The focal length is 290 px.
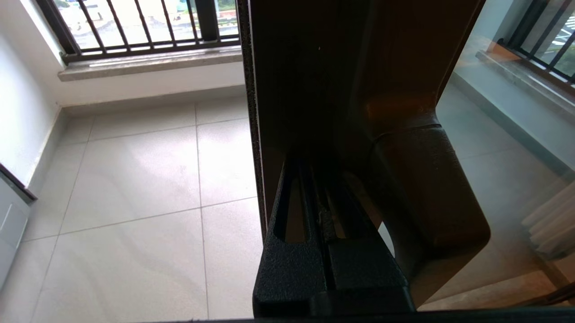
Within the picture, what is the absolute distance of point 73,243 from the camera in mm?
1349

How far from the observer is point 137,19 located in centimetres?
202.9

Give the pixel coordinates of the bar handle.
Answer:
[427, 188]

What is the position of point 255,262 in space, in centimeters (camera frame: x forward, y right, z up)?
(127.6, -15.0, -44.5)

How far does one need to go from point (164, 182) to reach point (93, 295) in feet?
1.986

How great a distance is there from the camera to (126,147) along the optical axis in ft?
5.822

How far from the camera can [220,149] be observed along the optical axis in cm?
173.0

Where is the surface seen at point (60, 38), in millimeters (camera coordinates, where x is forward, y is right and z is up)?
(1939, -1550, 836)

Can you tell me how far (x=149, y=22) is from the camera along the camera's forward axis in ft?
6.717

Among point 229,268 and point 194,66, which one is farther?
point 194,66

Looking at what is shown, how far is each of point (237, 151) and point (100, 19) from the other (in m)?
1.373

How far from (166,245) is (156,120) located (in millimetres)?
951

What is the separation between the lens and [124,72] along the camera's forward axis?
198.3 cm

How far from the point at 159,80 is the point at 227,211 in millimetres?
1216

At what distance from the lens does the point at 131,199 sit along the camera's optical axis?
4.971 ft

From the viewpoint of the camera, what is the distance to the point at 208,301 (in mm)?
1172
